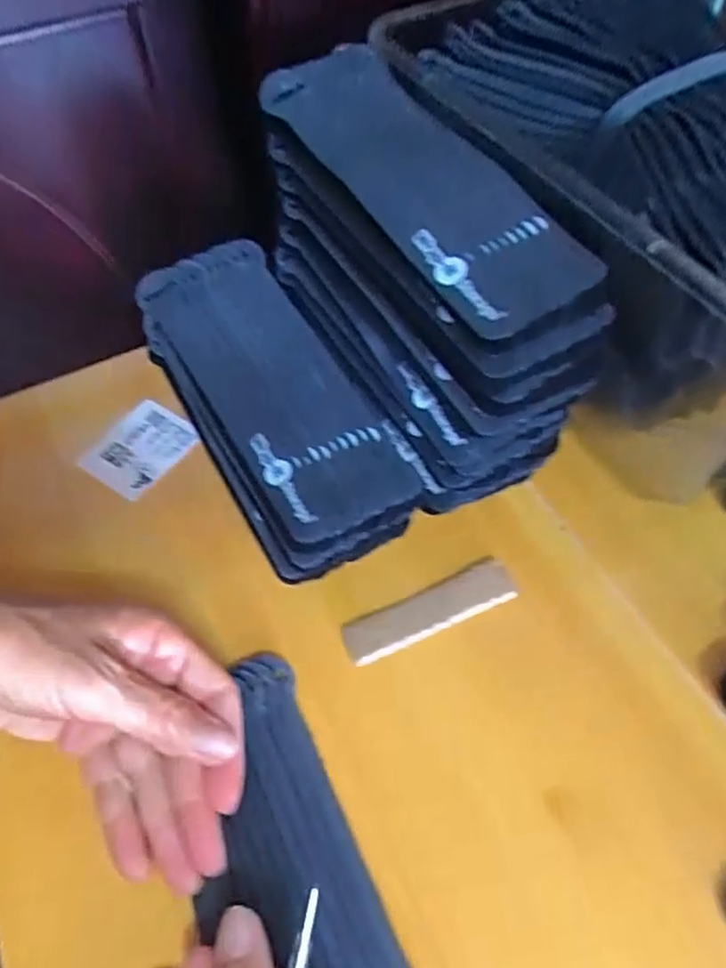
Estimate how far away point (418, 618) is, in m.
0.313
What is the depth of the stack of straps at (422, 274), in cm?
35.2
